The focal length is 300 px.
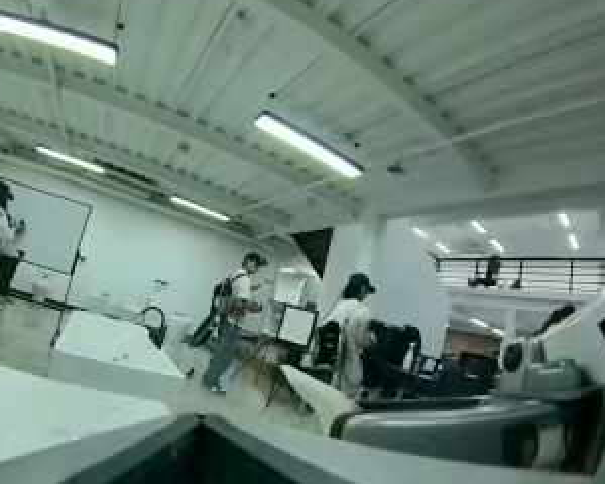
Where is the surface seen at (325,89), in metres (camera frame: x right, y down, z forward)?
(0.241, -1.255, 2.500)

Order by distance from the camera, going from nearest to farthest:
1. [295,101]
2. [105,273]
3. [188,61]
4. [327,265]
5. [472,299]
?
[188,61], [295,101], [105,273], [327,265], [472,299]

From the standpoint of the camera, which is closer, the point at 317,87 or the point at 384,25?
the point at 384,25

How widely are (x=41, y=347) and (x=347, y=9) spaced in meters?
3.970

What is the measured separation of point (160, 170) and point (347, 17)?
344.9 cm

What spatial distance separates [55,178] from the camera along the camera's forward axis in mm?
3536

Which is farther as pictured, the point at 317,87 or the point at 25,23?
the point at 317,87

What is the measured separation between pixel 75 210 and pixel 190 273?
1.982 metres

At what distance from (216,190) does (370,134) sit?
8.496 feet

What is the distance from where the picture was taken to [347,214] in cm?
448.1

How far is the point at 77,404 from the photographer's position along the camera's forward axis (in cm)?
48.9

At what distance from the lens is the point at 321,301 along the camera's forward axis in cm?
457.1

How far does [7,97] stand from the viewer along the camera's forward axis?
8.497 ft

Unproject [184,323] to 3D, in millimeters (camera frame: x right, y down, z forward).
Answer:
(-1764, 1275, 4330)

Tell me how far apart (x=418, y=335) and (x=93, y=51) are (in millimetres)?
5053

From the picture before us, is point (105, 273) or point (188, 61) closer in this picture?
point (188, 61)

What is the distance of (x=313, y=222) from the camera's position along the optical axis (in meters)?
4.883

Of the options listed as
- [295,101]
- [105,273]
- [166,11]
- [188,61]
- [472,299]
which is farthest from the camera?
[472,299]

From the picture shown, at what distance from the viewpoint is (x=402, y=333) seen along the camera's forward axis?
431.4 cm

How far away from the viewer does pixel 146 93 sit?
8.891 ft

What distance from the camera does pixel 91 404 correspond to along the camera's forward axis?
51.8 centimetres

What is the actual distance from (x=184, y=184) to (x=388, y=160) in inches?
111.96

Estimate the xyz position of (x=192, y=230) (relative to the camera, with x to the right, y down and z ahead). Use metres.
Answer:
(-1.652, -0.185, 4.446)
